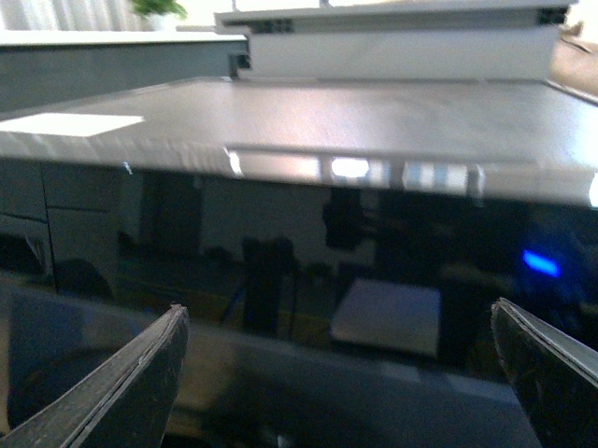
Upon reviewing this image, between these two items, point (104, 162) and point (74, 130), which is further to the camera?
point (74, 130)

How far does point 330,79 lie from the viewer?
690 millimetres

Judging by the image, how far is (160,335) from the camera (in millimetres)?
83

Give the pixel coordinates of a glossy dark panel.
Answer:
[308,253]

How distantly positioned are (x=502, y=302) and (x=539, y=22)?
68.5cm

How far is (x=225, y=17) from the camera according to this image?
71.5cm

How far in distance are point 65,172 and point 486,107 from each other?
406 millimetres

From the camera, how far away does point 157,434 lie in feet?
0.275

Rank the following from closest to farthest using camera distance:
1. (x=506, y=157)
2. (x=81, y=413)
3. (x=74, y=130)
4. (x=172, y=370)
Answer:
(x=81, y=413) → (x=172, y=370) → (x=506, y=157) → (x=74, y=130)

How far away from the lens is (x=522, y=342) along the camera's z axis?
8.4cm

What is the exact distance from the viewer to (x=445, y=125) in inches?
12.77

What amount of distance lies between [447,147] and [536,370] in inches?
8.24

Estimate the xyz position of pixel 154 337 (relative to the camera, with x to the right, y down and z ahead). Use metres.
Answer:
(-0.032, 0.024, 0.082)

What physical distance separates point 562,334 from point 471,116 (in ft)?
1.089

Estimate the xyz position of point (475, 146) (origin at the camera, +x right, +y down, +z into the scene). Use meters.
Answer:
(0.125, -0.059, 0.264)

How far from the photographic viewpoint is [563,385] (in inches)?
2.91

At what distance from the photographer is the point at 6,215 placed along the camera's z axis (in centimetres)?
27.9

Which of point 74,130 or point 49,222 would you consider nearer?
point 49,222
